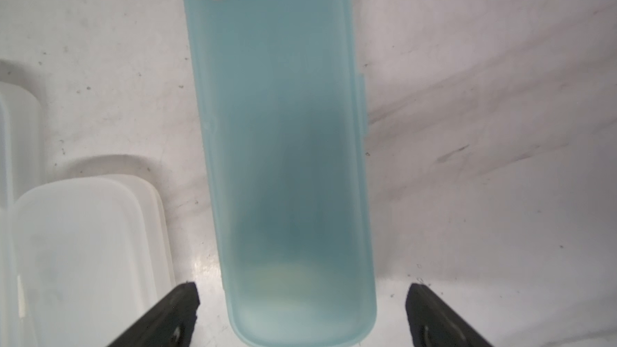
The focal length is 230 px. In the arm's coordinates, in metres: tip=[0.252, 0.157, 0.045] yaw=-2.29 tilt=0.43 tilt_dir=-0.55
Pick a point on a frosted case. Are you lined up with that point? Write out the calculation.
Frosted case: at (86, 244)
Spot straight below the gripper: (309, 262)
Offset right in the image ≈ -0.129 m
Offset up in the image ≈ 0.004 m
Image right, in the arm's axes = (cos(yaw), sin(yaw)) = (cos(-2.29), sin(-2.29)) = (-0.659, -0.752)
Image up, in the arm's axes = (-sin(yaw), cos(yaw)) = (0.752, -0.659)
Move = offset right * image right + offset up * image up = -0.129 * (-0.659, -0.752) + 0.004 * (0.752, -0.659) = (0.088, 0.094) m
Goal = tip + move = (0.252, 0.157) + (0.088, 0.094) = (0.340, 0.251) m
Distance to move = sqrt(0.088^2 + 0.094^2) = 0.129 m
Lined up (within 0.02 m)? 0.129 >= 0.02, so no
